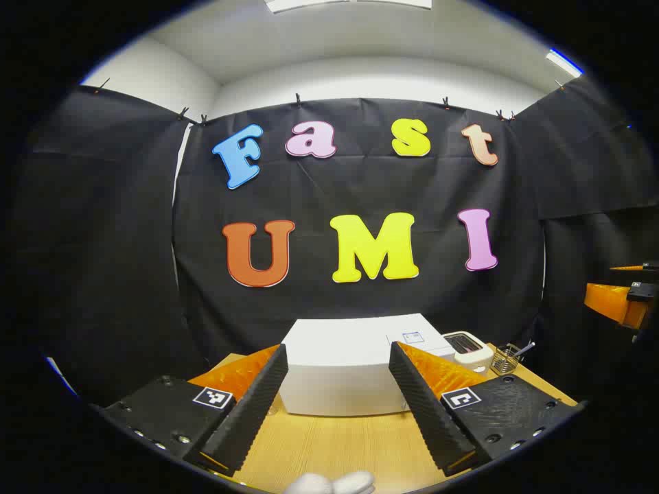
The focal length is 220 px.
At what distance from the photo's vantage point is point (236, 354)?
768 mm

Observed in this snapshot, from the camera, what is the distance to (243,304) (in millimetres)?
796

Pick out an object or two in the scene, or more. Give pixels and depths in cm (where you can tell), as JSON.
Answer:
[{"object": "microwave oven", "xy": [346, 367], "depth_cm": 35.5}, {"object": "small wire holder", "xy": [507, 359]}, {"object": "wooden table", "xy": [331, 445]}, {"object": "white toaster", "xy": [469, 350], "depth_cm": 44.1}]

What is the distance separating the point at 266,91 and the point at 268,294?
118.4 cm

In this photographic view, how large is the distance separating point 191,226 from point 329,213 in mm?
594

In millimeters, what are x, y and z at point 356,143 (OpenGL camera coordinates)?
(110, 510, -845)

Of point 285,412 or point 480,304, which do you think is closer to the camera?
point 285,412

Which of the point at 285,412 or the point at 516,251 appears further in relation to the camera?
the point at 516,251

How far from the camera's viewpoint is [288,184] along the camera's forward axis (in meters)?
0.843

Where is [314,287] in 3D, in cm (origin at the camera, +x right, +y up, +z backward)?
(-5.9, -17.1, -81.2)

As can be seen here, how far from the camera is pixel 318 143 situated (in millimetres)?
850

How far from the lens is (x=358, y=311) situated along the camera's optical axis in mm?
804

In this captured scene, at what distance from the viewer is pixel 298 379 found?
1.191 ft

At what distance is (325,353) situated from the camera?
40.6 centimetres

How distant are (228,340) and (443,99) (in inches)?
68.38

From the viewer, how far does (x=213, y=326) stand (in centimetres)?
79.8

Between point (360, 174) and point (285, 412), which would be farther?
point (360, 174)

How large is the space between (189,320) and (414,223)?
42.03 inches
